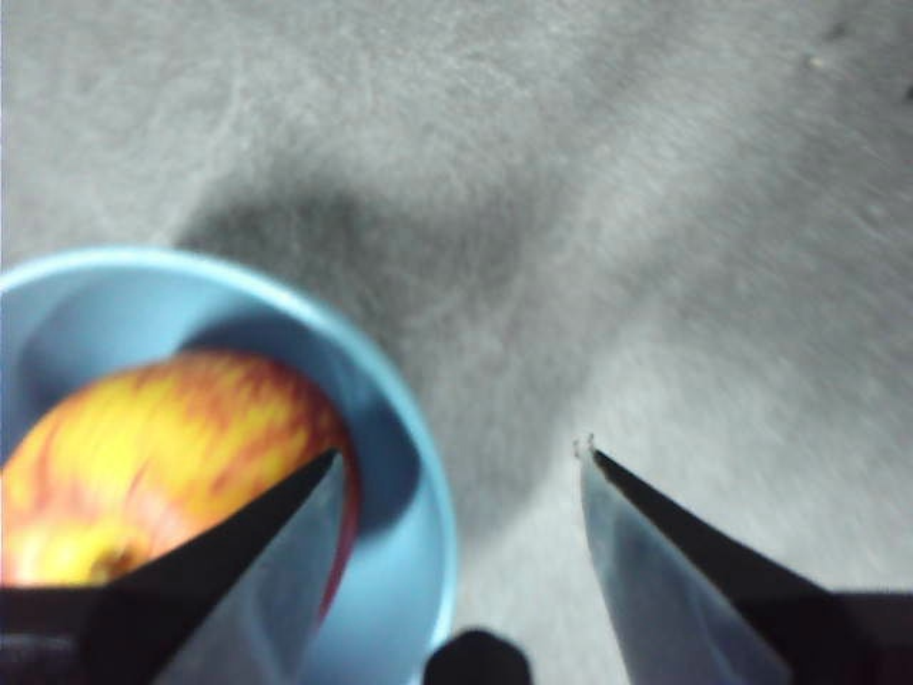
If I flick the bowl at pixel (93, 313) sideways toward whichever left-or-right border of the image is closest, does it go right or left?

left

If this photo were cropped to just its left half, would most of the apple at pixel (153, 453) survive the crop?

yes

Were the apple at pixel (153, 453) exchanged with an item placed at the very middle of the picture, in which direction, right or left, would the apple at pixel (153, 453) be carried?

right

